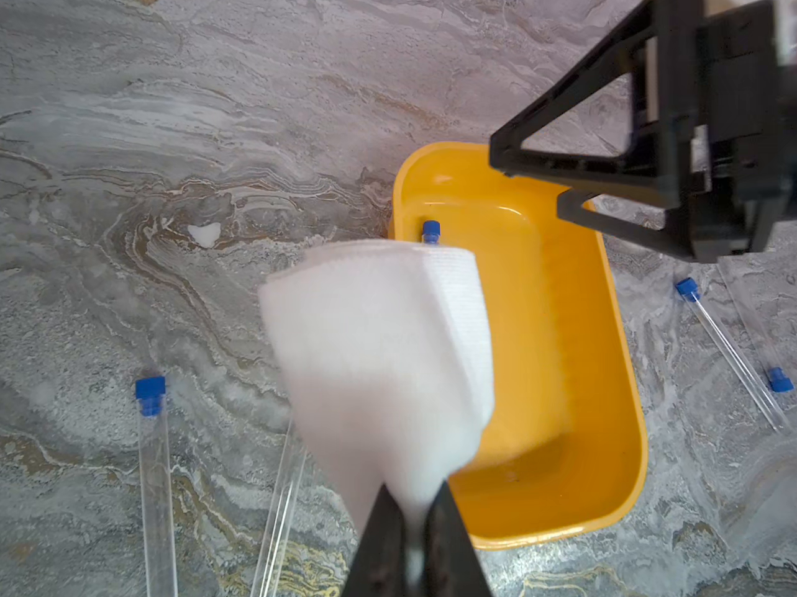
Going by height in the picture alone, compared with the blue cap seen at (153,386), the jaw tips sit lower.
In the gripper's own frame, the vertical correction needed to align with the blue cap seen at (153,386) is 3.5 in down.
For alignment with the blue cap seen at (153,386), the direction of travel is left.
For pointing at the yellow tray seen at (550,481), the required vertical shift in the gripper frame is down.
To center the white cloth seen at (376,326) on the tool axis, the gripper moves 0.3 in to the left and 1.4 in up.
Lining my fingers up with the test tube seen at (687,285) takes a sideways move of 10.4 in to the right.
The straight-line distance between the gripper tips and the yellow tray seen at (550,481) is 10.0 in.
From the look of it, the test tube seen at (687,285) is 15.9 in from the camera.
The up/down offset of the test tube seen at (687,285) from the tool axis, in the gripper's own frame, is 4.5 in down.
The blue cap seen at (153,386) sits 9.9 in from the camera.
